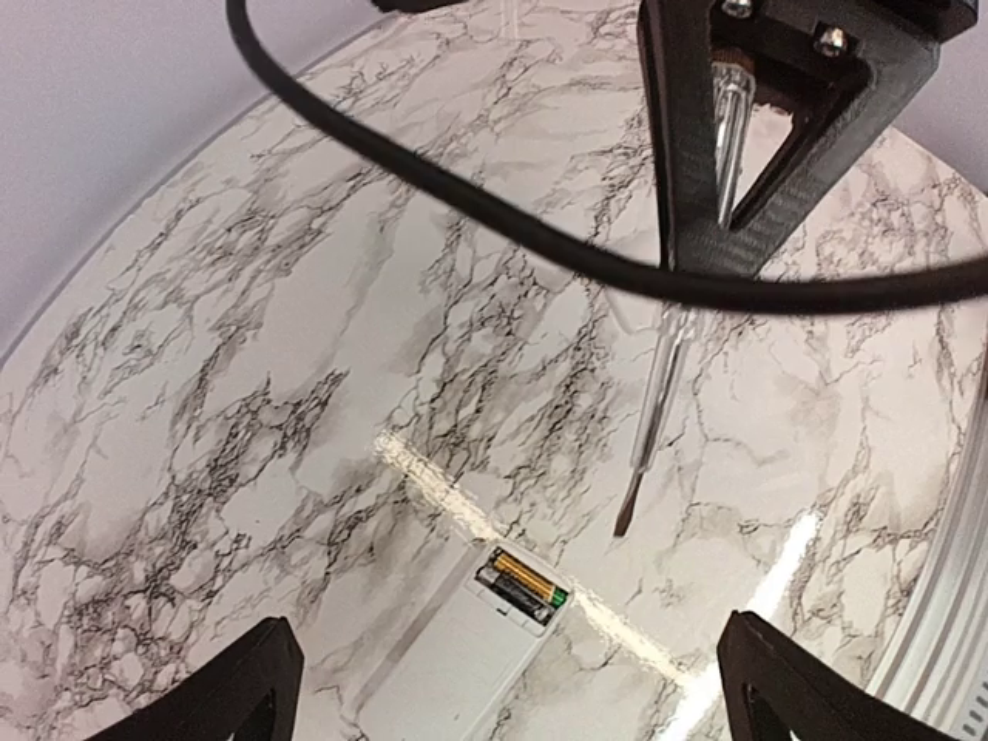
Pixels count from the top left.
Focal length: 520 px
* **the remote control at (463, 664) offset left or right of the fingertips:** 0.8 inches left
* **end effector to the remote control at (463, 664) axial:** 3.7 inches
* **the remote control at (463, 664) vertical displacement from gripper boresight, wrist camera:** 5.5 inches down
